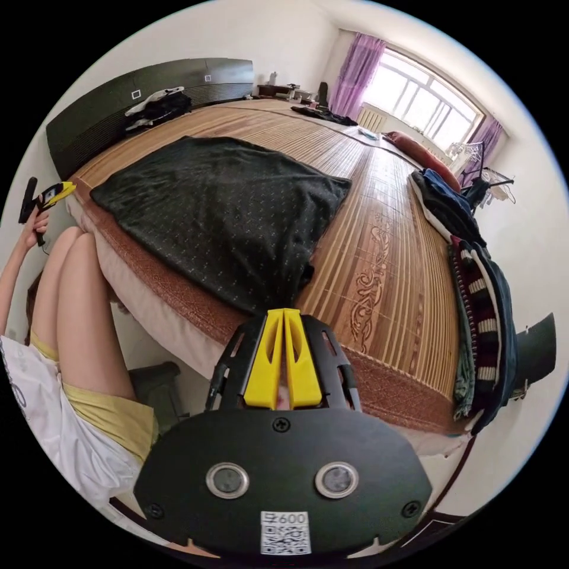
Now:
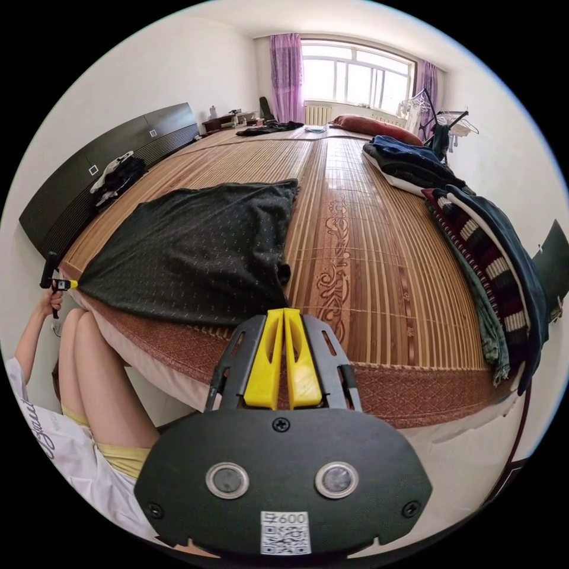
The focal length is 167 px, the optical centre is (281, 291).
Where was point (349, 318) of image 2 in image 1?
[377, 320]
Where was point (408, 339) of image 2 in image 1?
[413, 353]
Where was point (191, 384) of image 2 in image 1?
[205, 342]
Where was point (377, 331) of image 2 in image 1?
[394, 338]
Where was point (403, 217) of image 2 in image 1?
[430, 252]
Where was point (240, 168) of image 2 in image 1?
[293, 142]
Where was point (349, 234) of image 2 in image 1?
[389, 249]
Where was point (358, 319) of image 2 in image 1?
[383, 323]
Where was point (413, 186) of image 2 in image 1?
[444, 228]
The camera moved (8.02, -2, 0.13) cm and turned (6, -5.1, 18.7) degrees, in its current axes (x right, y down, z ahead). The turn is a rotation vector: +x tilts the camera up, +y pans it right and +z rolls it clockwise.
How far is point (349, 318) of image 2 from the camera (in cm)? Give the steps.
Match in image 1: (377, 320)
Lens distortion: too large to triangulate
Estimated depth ≈ 20.0 cm
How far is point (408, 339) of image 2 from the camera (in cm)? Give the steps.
Match in image 1: (413, 353)
Lens distortion: too large to triangulate
Estimated depth ≈ 17.0 cm
